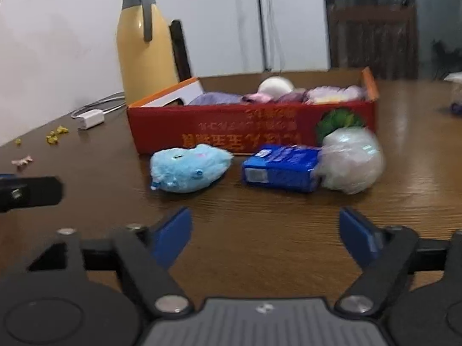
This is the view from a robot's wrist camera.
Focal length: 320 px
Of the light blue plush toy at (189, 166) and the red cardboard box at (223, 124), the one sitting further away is the red cardboard box.
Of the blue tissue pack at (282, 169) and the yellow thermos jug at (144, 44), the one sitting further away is the yellow thermos jug.
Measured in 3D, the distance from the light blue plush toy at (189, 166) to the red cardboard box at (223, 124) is 8.7 centimetres.
